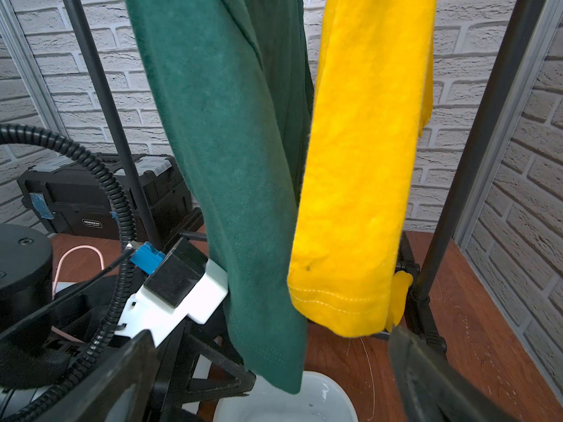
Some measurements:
How far is the surface at (393, 191) from the surface at (396, 126)?
2.6 cm
How far is the surface at (111, 404) from the surface at (325, 378)?
33.3 cm
How far is the surface at (457, 75) from the surface at (481, 313)?
46.4 cm
Estimate the distance from the camera to the surface at (325, 378).
33.1 cm
How far into the scene is the surface at (393, 191), counting from the camera?
10.7 cm
I need the depth offset of the surface at (396, 126) relative to the surface at (111, 404), please.
3.6 cm
The surface at (481, 313) closer than 20 cm to the lens?
no
